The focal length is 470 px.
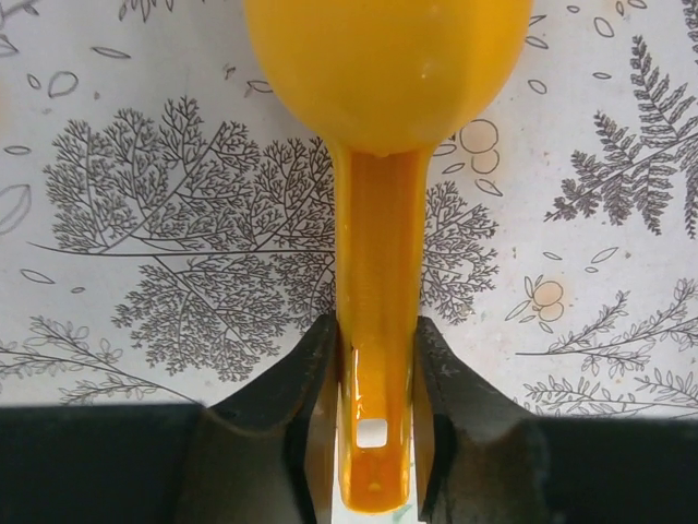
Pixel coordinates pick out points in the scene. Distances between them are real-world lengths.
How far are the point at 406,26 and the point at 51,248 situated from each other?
0.384 ft

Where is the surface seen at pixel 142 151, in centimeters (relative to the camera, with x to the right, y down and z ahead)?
(-5.5, -3.0, 13.0)

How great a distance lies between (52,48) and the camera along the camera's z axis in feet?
0.390

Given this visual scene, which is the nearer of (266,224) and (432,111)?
(432,111)

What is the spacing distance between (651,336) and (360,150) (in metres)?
0.133

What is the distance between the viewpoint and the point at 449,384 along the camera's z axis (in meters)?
0.087

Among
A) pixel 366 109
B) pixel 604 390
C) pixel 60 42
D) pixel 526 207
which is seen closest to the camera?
pixel 366 109

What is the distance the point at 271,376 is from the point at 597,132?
11.3 cm

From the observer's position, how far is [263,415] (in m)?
0.073

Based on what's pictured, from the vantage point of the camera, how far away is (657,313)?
6.25 inches

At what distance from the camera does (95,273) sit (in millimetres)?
144

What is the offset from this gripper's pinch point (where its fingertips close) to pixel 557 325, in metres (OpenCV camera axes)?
(0.065, 0.002, 0.010)

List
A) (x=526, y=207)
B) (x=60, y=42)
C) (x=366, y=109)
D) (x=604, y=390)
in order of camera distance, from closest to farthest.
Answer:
1. (x=366, y=109)
2. (x=60, y=42)
3. (x=526, y=207)
4. (x=604, y=390)

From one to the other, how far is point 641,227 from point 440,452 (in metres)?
0.119

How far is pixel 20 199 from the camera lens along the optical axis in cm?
13.4

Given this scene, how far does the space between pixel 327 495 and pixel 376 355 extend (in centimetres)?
3.8

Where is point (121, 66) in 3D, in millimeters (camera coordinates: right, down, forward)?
(-56, -49, 121)

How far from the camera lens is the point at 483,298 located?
0.502 feet

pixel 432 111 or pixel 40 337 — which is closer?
pixel 432 111

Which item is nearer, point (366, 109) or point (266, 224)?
point (366, 109)

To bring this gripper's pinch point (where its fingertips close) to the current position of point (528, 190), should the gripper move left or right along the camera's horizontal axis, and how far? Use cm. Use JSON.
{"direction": "right", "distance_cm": 4.5}

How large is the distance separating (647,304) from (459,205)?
3.16 inches

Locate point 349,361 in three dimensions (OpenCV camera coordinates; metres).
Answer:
(0.000, 0.027, 0.128)

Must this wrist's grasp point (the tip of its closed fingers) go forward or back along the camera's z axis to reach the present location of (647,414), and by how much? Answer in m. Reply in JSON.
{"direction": "forward", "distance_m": 0.032}

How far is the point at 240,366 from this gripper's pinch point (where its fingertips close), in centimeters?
4.9

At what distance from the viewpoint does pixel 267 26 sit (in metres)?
0.093

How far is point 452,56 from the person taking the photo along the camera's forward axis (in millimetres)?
89
